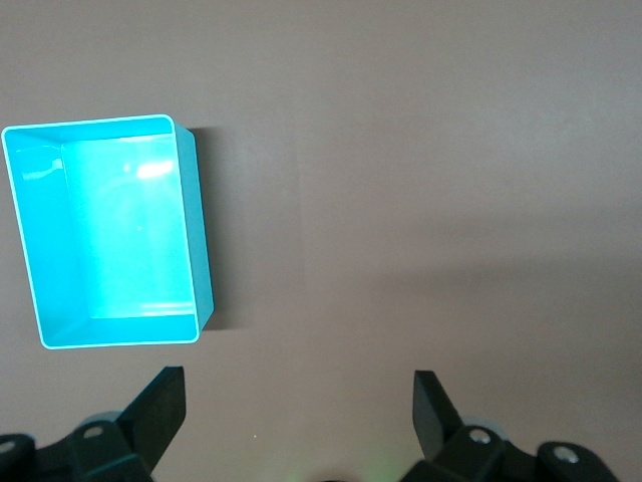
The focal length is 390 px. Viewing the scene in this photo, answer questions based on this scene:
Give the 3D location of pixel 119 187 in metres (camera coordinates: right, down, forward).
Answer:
(-0.334, -0.095, 0.632)

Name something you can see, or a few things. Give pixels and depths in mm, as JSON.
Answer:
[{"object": "bin", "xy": [201, 241], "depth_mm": 614}]

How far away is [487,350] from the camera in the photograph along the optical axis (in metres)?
0.66

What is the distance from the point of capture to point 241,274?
2.125 feet

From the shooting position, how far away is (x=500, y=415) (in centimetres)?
67.4

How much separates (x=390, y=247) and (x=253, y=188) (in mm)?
241

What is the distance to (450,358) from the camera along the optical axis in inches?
25.98

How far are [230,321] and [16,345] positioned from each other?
38.6 centimetres

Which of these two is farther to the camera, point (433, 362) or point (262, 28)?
point (433, 362)

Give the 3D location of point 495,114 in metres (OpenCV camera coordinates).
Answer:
(0.263, -0.200, 0.594)

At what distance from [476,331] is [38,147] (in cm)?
75.4

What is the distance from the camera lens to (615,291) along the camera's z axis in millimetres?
633

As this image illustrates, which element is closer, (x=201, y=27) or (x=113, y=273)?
(x=201, y=27)

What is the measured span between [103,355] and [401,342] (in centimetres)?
52.0

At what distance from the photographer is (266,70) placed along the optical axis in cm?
59.4

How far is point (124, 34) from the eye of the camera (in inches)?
23.29

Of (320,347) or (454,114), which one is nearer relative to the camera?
(454,114)

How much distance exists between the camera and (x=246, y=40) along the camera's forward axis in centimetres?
58.8
